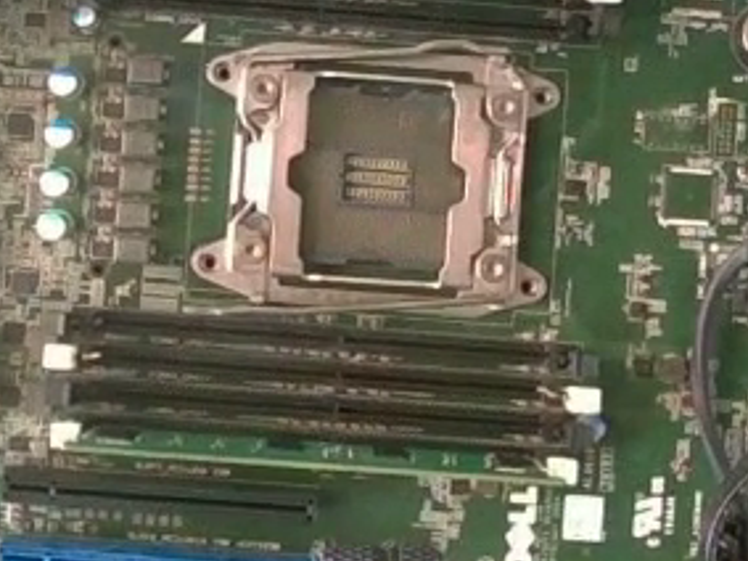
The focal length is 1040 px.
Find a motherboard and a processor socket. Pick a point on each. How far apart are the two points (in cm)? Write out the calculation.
Motherboard: pixel (310, 194), depth ≈ 30.5 cm
Processor socket: pixel (379, 157), depth ≈ 30.6 cm
Gap across the image ≈ 2.3 cm
Depth gap = 30.6 - 30.5 = 0.1 cm
Distance = √(gap across the image² + depth gap²) = √(2.3² + 0.1²) = 2.3 cm
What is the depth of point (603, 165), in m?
0.309
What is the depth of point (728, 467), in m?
0.303
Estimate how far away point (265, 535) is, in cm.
30.7
